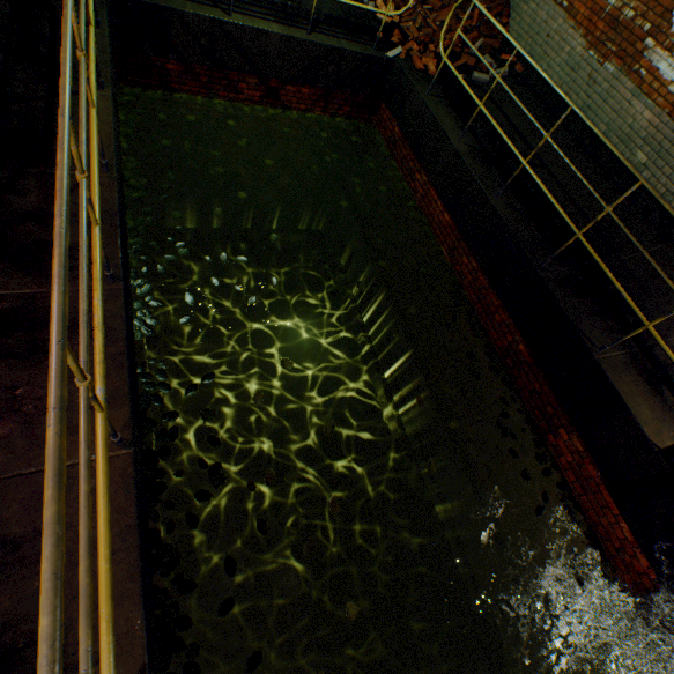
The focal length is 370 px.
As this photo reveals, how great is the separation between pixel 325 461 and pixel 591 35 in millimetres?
8757

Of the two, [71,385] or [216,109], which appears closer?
[71,385]

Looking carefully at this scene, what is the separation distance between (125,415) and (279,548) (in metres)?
5.48

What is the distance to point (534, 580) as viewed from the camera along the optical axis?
17.6 ft

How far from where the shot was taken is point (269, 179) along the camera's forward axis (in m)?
8.19

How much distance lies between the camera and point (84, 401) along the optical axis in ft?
4.82

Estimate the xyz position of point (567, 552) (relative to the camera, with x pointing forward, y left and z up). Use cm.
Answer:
(487, -296, -277)

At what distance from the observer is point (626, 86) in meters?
5.69

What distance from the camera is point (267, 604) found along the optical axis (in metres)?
6.16

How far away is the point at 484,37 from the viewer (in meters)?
7.38

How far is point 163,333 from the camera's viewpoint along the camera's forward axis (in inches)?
291

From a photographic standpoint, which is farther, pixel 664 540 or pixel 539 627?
pixel 539 627

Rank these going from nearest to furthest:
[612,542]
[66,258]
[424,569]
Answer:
1. [66,258]
2. [612,542]
3. [424,569]

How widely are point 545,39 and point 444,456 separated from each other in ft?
25.1

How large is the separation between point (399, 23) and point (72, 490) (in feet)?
30.2

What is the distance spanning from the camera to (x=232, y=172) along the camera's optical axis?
25.4 ft

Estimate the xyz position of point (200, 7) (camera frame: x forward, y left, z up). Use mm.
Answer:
(5369, 2010, 4844)

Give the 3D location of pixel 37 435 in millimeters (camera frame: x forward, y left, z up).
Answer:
(2133, 1771, -580)

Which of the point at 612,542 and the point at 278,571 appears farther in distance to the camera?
the point at 278,571

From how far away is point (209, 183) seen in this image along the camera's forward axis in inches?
307

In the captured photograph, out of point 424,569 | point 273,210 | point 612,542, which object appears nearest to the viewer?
point 612,542

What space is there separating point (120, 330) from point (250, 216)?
6987 millimetres

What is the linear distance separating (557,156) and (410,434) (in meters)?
5.59
